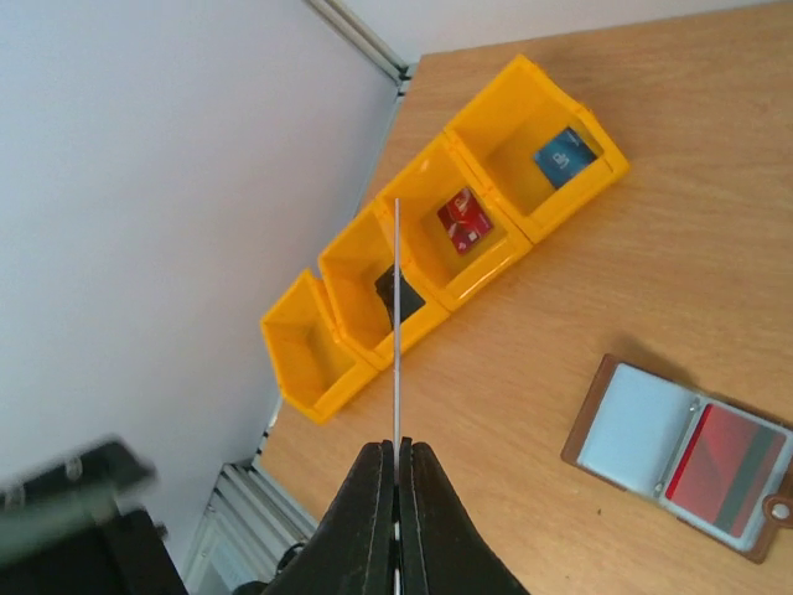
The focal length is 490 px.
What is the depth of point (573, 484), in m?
0.450
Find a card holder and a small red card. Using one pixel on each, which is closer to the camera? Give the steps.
Card holder: at (706, 458), depth ~ 38.1 cm
Small red card: at (464, 217), depth ~ 62.0 cm
Compare the depths: 38.1 < 62.0
Closer: card holder
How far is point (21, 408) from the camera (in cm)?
58.5
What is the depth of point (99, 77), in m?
0.561
